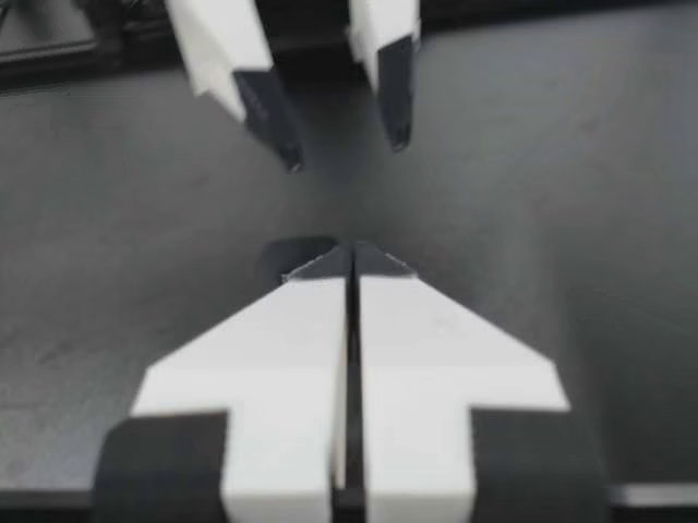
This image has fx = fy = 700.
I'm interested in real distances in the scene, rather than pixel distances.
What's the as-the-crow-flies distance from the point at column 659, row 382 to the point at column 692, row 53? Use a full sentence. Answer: The point at column 692, row 53 lies at a distance from the point at column 659, row 382 of about 31.1 cm.
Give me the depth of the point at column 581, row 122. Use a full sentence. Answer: Measured from the camera, the point at column 581, row 122 is 52.0 cm away.
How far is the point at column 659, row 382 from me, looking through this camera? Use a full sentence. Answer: The depth of the point at column 659, row 382 is 38.7 cm.
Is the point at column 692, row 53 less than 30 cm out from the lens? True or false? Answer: False
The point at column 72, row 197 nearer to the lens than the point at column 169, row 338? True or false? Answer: False
